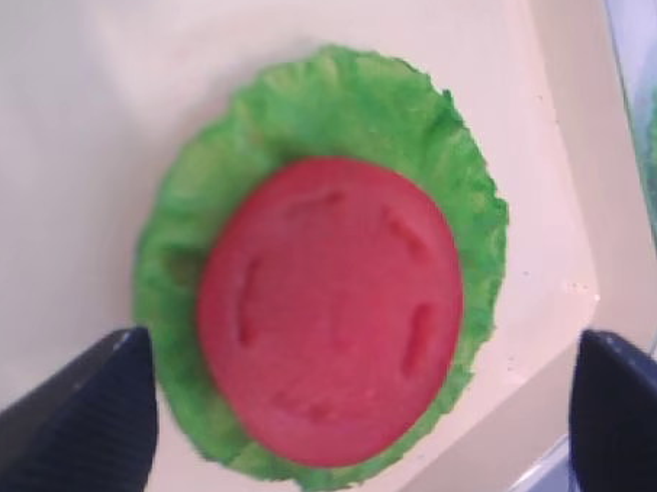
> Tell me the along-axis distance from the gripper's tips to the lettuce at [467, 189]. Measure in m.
Roughly 0.113m.
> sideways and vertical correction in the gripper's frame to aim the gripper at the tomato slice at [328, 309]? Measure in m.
Go 0.008m left and 0.024m down.
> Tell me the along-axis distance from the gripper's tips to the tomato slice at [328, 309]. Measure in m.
Roughly 0.056m.
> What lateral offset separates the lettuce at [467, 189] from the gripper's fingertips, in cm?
From here, 3.6cm right.
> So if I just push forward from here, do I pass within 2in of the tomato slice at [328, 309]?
yes
